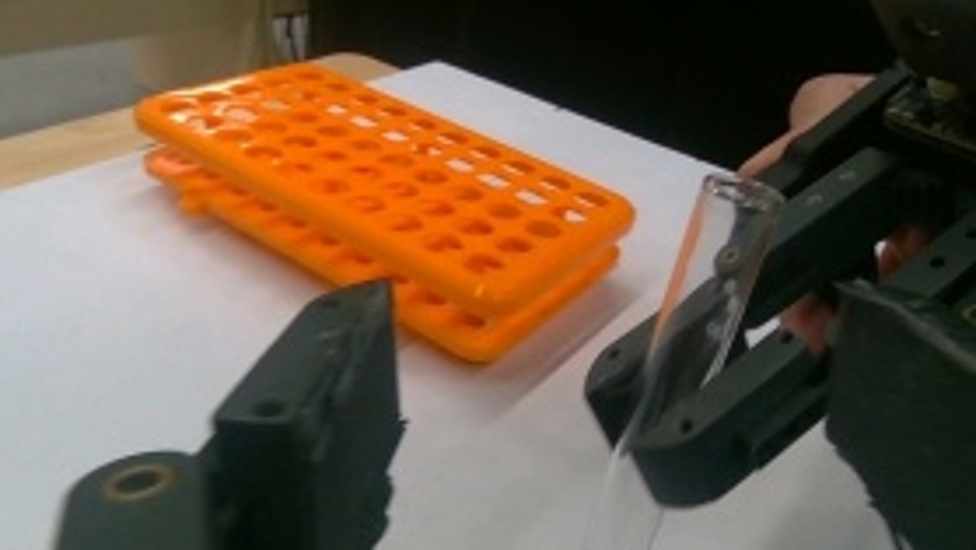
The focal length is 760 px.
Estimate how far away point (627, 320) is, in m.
0.384
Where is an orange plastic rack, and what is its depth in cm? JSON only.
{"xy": [362, 183], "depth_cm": 35.9}
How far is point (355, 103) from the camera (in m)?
0.436
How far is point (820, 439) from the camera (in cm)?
33.2
